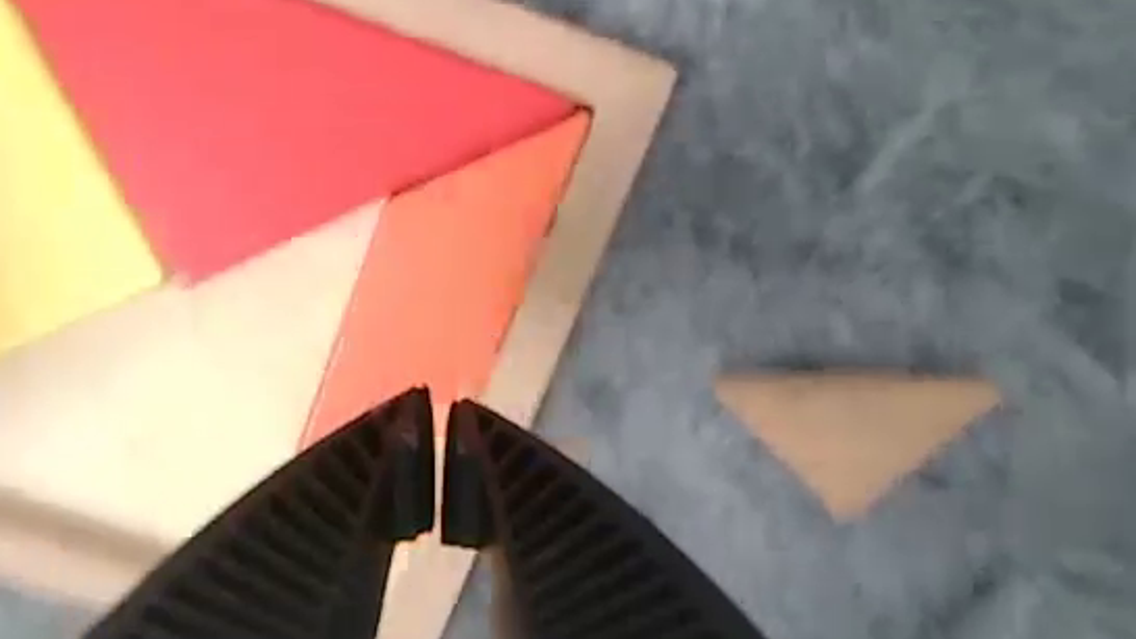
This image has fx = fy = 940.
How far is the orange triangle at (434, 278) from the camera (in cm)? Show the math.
Real span ≈ 2.6 cm
Endpoints: (366, 252), (515, 310)
Apparent span = √((515 − 366)² + (310 − 252)²) = 160 px
Depth = focal length × real span ÷ apparent span = 940 × 2.6 ÷ 160 = 15.3 cm
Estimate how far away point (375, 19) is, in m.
0.139
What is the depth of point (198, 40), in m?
0.140
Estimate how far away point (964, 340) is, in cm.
16.1
